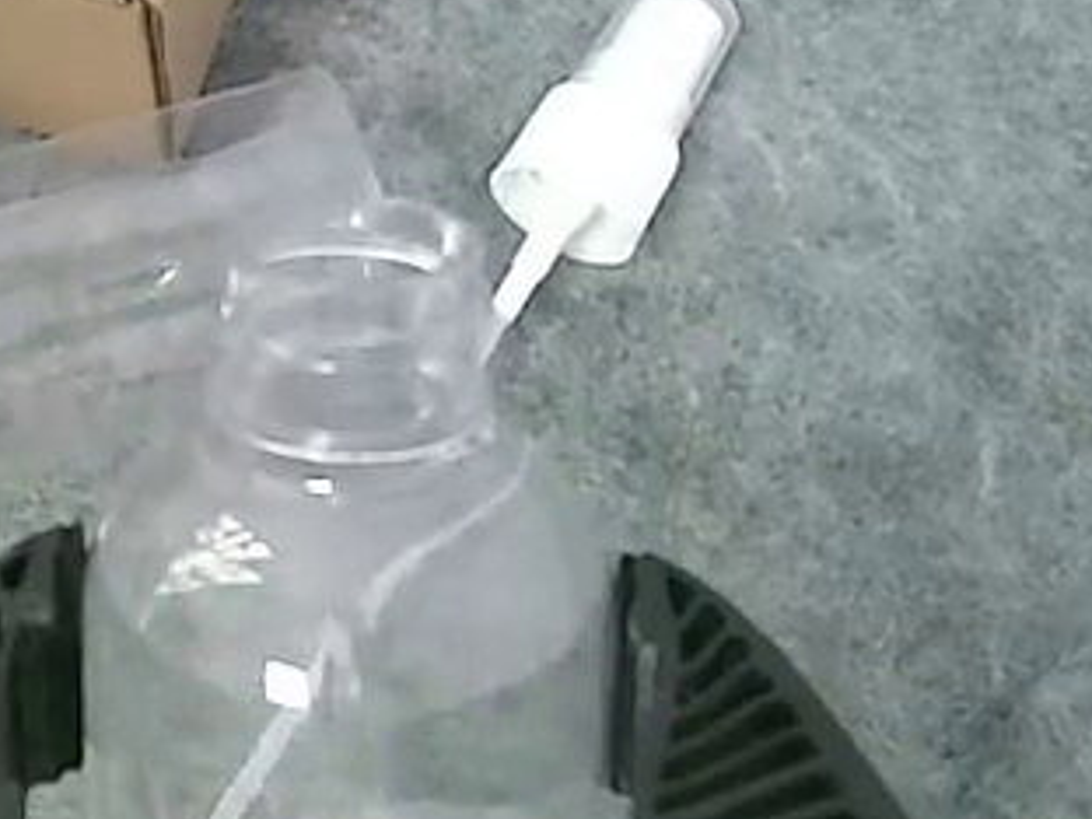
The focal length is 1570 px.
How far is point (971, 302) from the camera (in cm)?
24.1
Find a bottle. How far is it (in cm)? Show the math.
Position in the image: (344, 603)
Endpoints: (85, 689), (603, 689)
Apparent span = 603 - 85 = 518 px
Actual span ≈ 4.2 cm
Depth = focal length × actual span / apparent span = 1570 × 4.2 / 518 = 12.7 cm
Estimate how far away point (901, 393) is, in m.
0.24
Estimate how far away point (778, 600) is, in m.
0.23
